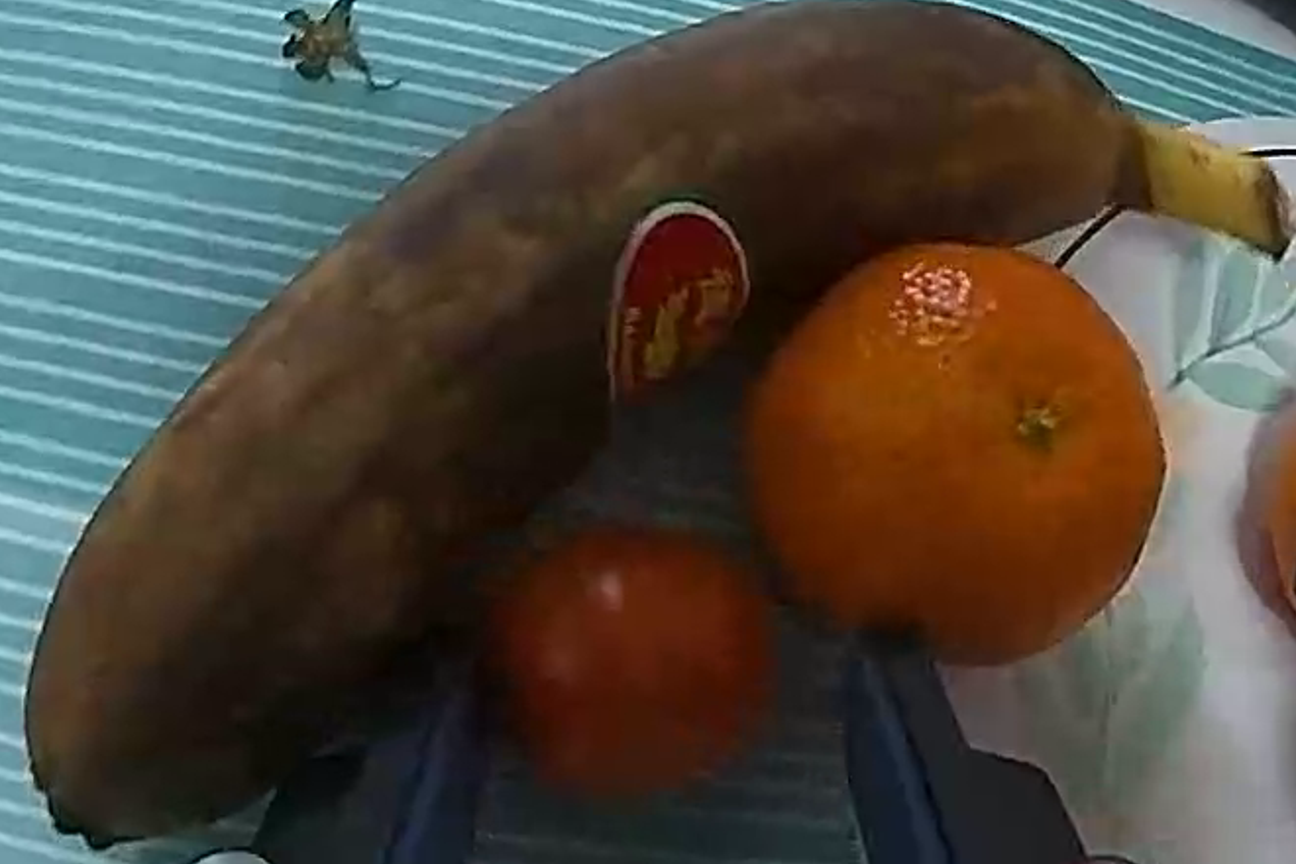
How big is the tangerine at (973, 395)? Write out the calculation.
Physical size ≈ 4.1 cm
Edges: (894, 624), (1023, 251)
Size in pixels = √((1023 − 894)² + (624 − 251)²) = 395 px
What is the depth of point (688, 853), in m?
0.13
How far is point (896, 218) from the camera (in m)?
0.13
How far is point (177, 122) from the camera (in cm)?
14.4
